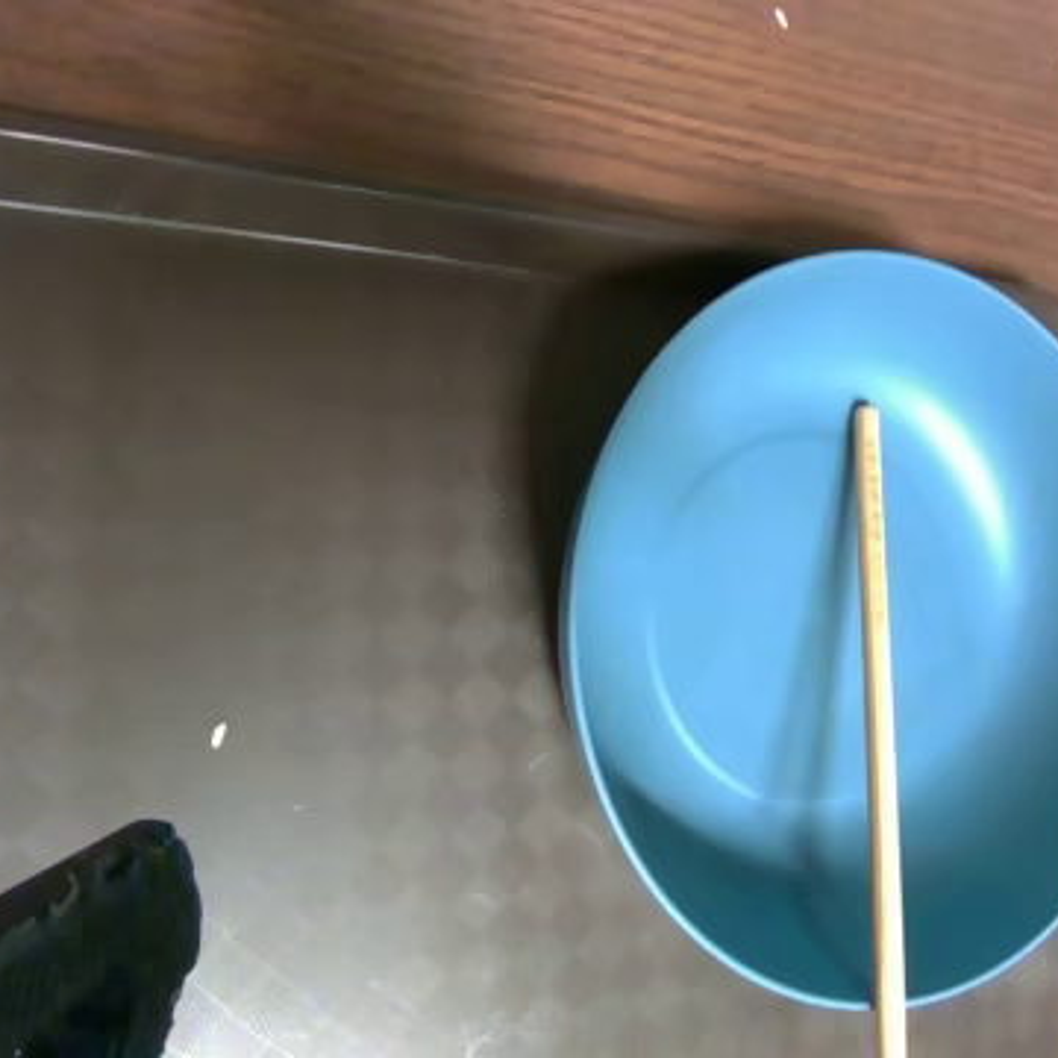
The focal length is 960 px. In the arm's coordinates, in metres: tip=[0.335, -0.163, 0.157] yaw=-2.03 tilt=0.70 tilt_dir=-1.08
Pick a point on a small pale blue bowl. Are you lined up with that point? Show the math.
Small pale blue bowl: at (712, 586)
Spot straight below the gripper: (340, 715)
Offset right in the image ~ 0.105 m
Offset up in the image ~ 0.035 m
Image right, in the arm's axes = (cos(yaw), sin(yaw)) = (cos(-2.03), sin(-2.03)) = (-0.443, -0.896)
Image up, in the arm's axes = (-sin(yaw), cos(yaw)) = (0.896, -0.443)
Move = offset right * image right + offset up * image up = 0.105 * (-0.443, -0.896) + 0.035 * (0.896, -0.443) = (-0.015, -0.110) m
Goal = tip + move = (0.335, -0.163) + (-0.015, -0.110) = (0.320, -0.273) m
Length of the move = sqrt((-0.015)**2 + (-0.110)**2) = 0.111 m
Lined up (within 0.02 m)? 0.111 >= 0.02, so no
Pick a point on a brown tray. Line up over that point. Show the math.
Brown tray: at (148, 412)
Spot straight below the gripper: (340, 715)
Offset right in the image ~ -0.048 m
Offset up in the image ~ 0.073 m
Image right, in the arm's axes = (cos(yaw), sin(yaw)) = (cos(-2.03), sin(-2.03)) = (-0.443, -0.896)
Image up, in the arm's axes = (-sin(yaw), cos(yaw)) = (0.896, -0.443)
Move = offset right * image right + offset up * image up = -0.048 * (-0.443, -0.896) + 0.073 * (0.896, -0.443) = (0.087, 0.011) m
Goal = tip + move = (0.335, -0.163) + (0.087, 0.011) = (0.422, -0.152) m
Length of the move = sqrt(0.087**2 + 0.011**2) = 0.088 m
Lined up already (within 0.02 m)? 0.088 >= 0.02, so no
